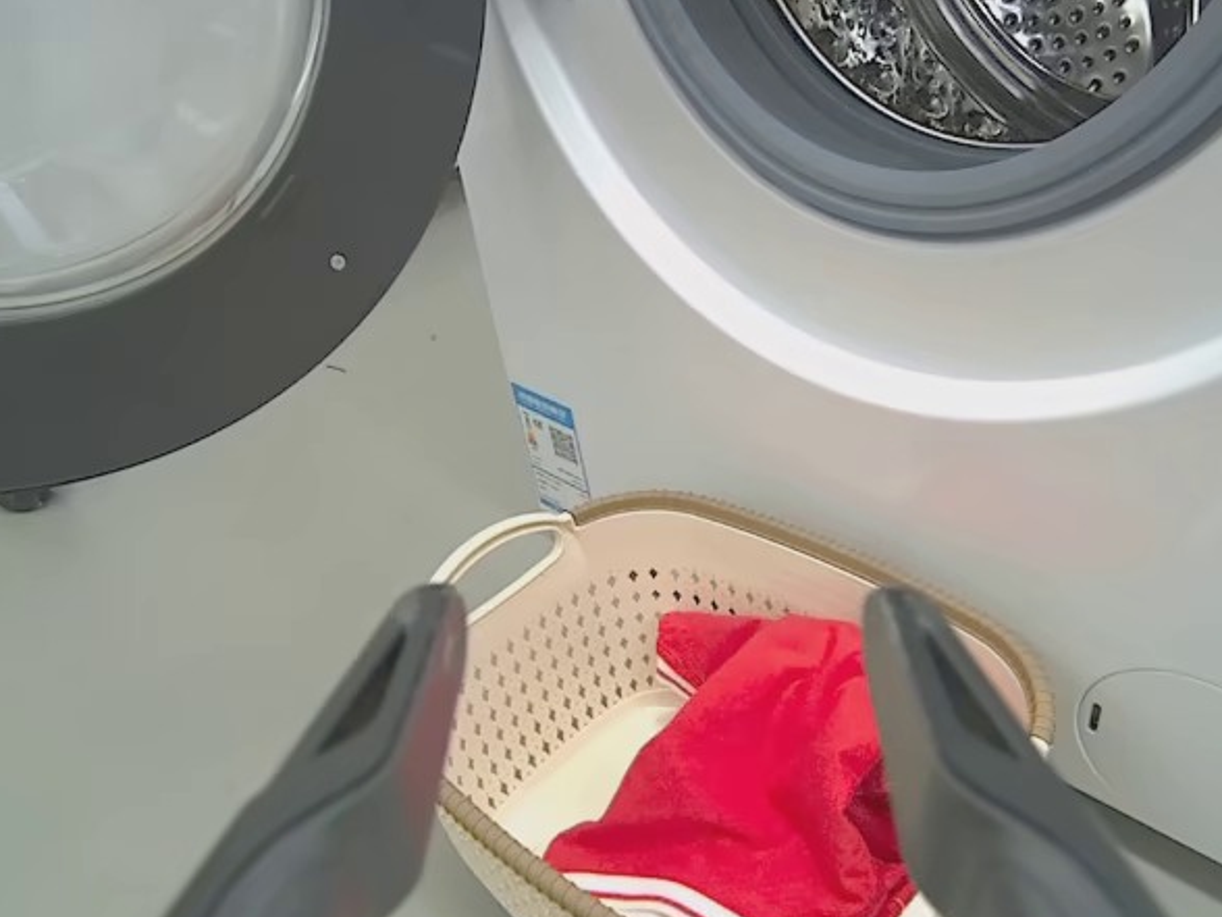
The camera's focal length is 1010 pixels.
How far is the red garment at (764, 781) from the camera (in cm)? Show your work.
Physical size ≈ 14.5 cm
Endpoints: (716, 903), (830, 619)
Size in pixels = √((830 - 716)² + (903 - 619)²) = 306 px
Depth = focal length × physical size / size in pixels = 1010 × 14.5 / 306 = 47.9 cm
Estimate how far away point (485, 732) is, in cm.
54.9
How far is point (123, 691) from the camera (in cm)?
71.7
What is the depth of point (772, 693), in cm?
48.2
